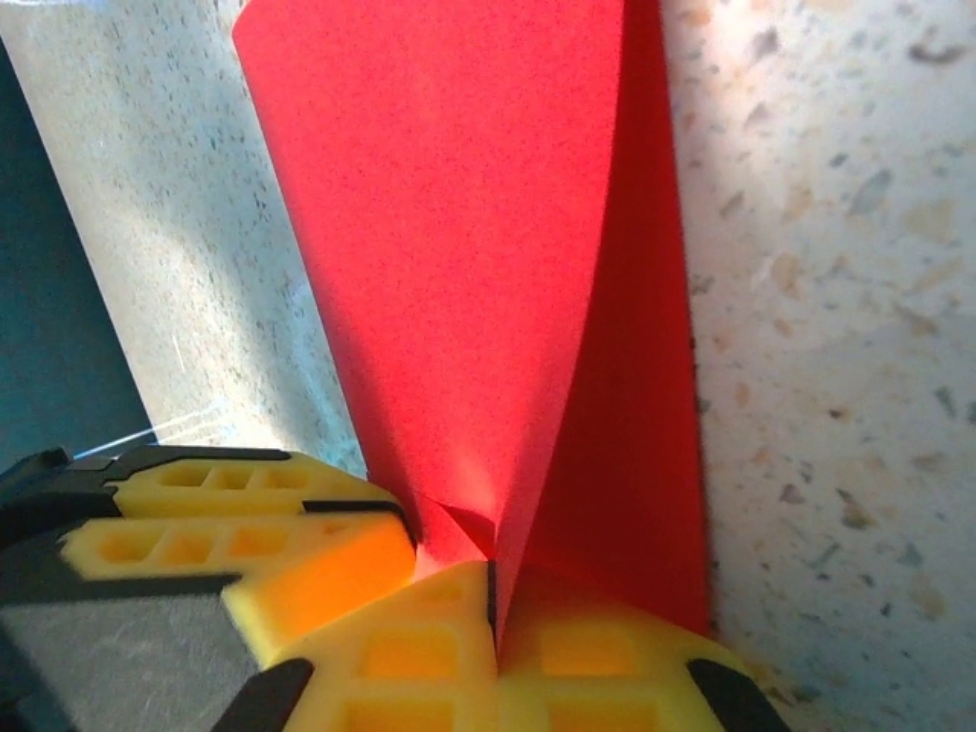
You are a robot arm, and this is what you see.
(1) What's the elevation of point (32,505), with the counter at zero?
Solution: Its height is 2.6 inches.
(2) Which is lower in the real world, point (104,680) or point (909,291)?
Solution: Point (909,291) is lower.
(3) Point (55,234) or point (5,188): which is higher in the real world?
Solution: It's point (5,188).
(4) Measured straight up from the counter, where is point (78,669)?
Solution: Its height is 2.6 inches.
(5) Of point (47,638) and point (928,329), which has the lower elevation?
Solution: It's point (928,329).
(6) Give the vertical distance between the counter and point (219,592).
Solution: It's 1.7 inches up.
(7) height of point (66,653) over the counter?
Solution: Its height is 2.6 inches.
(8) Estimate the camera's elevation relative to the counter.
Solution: The camera is at 1.9 inches.
